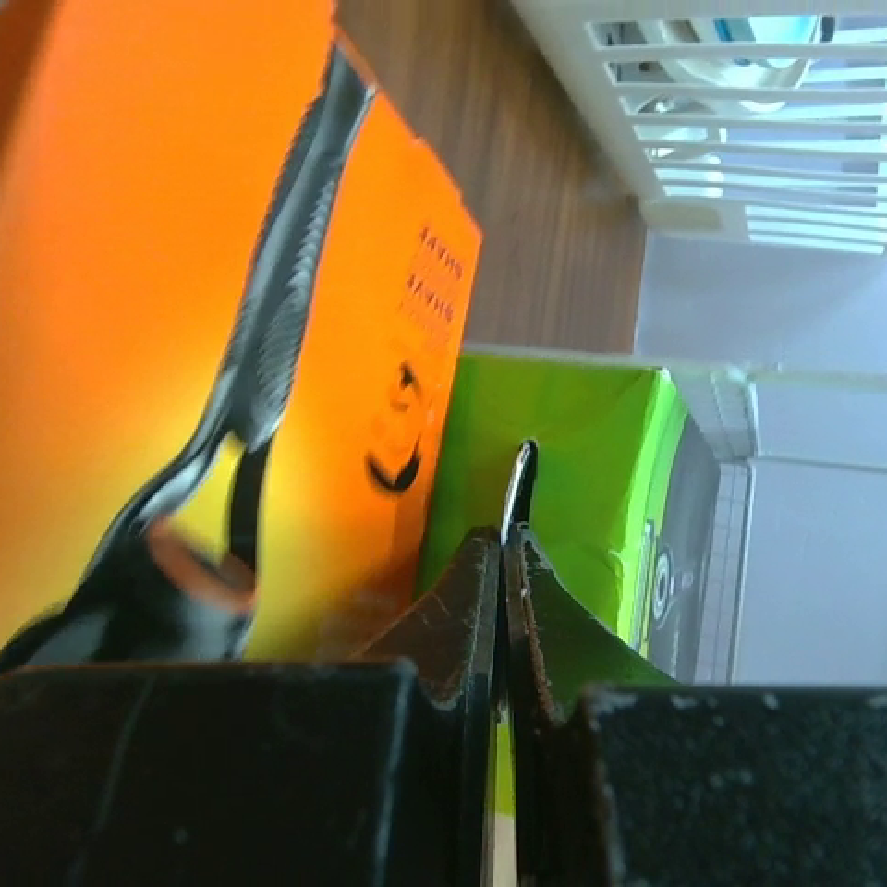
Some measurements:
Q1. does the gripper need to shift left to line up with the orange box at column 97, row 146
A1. Yes.

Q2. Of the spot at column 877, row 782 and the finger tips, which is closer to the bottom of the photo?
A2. The spot at column 877, row 782.

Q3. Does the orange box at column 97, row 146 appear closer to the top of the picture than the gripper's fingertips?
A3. Yes.

